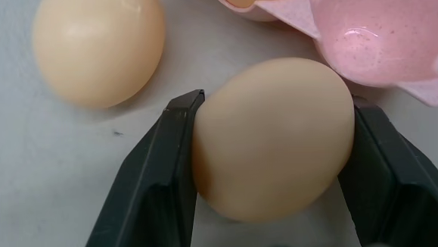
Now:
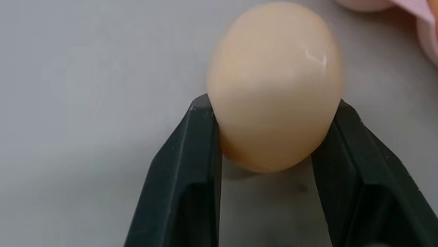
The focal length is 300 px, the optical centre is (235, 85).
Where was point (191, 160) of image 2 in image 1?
on the gripper
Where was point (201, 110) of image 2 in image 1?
on the gripper
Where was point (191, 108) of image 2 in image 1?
on the gripper
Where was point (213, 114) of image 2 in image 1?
on the gripper
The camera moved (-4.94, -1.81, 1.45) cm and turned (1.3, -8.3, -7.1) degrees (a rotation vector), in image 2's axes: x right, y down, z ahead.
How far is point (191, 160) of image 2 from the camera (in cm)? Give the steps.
Match in image 1: it moves with the camera, so can't triangulate
Depth ~ 6.4 cm
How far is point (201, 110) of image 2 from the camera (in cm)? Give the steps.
Match in image 1: it moves with the camera, so can't triangulate
Depth ~ 7.9 cm
